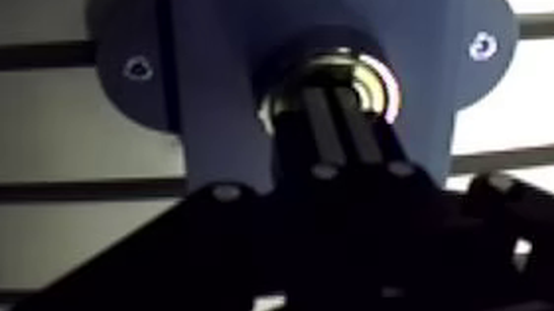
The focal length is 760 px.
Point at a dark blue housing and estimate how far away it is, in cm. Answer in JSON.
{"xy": [229, 2], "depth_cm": 17.9}
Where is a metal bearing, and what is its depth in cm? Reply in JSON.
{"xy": [334, 75], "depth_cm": 17.9}
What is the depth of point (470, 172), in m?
0.24
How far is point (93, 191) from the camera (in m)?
0.24
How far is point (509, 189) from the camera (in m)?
0.13
